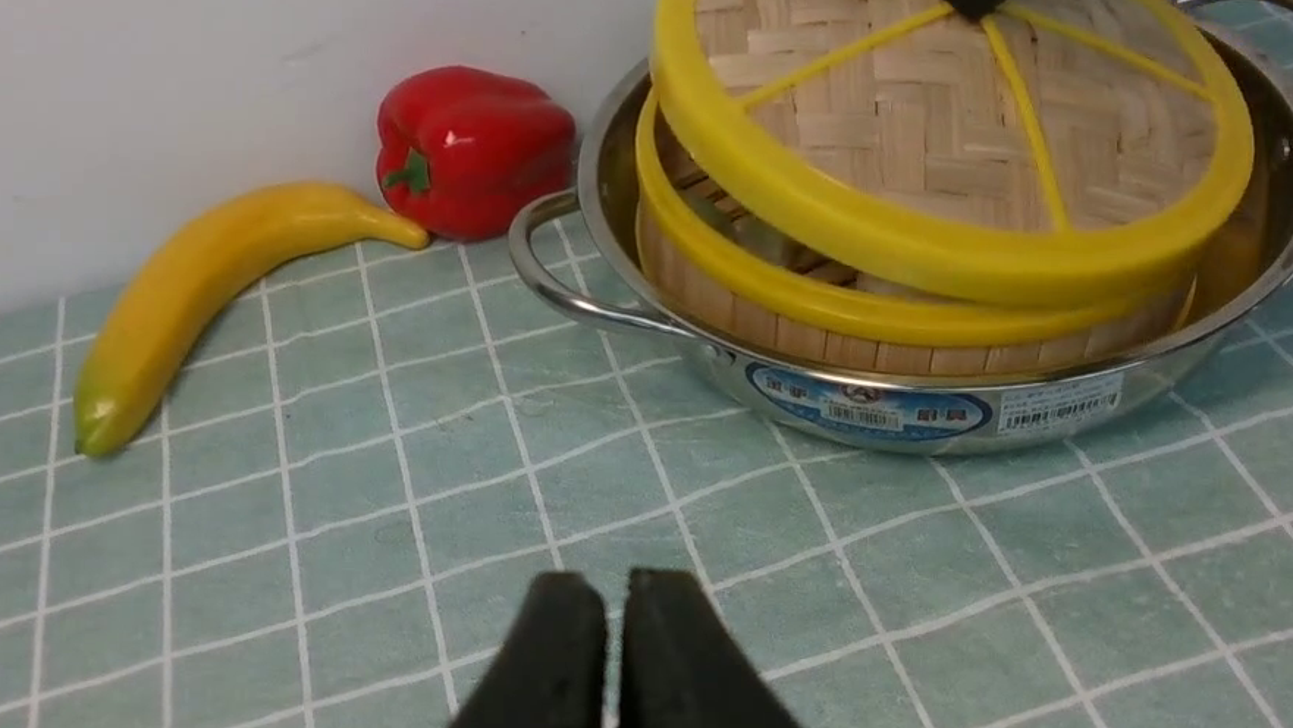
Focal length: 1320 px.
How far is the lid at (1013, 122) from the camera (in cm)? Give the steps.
Physical span: about 21.1 cm
Edges: (656, 7), (1240, 196)
Span in pixels = sqrt((1240 - 656)^2 + (196 - 7)^2) = 614 px
Depth = focal length * physical span / span in pixels = 1320 * 21.1 / 614 = 45.4 cm
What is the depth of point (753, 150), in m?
0.435
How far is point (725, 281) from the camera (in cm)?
47.0
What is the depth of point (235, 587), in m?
0.495
